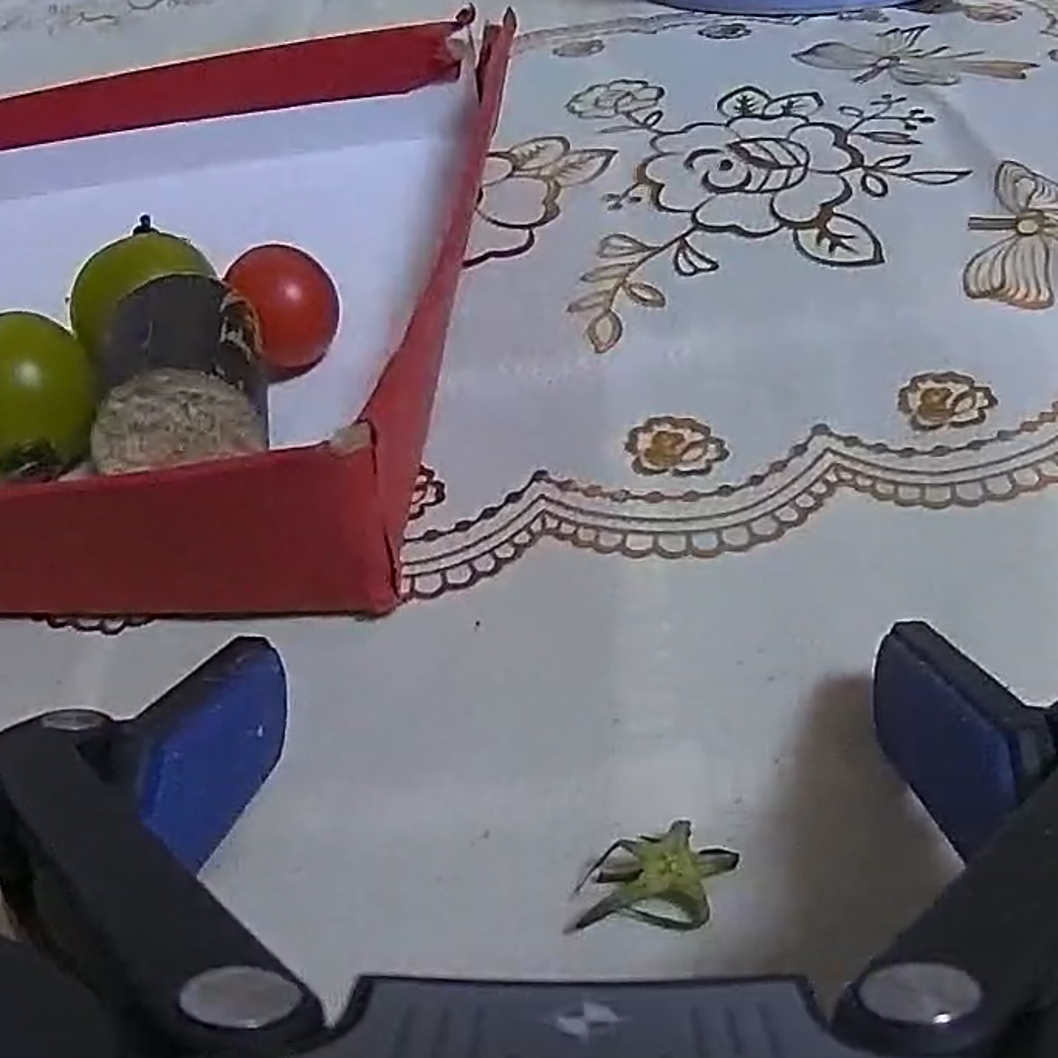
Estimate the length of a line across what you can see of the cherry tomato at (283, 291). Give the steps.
True span ≈ 2.7 cm
Edges: (260, 245), (318, 360)
Span in pixels = sqrt((318 - 260)^2 + (360 - 245)^2) = 129 px
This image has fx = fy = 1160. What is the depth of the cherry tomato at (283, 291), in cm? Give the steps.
Depth = focal length * true span / span in pixels = 1160 * 2.7 / 129 = 24.3 cm
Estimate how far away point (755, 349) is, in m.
0.231
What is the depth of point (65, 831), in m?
0.072
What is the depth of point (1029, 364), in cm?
21.6
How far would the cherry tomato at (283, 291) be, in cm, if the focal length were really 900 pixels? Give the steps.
Depth = focal length * true span / span in pixels = 900 * 2.7 / 129 = 18.8 cm
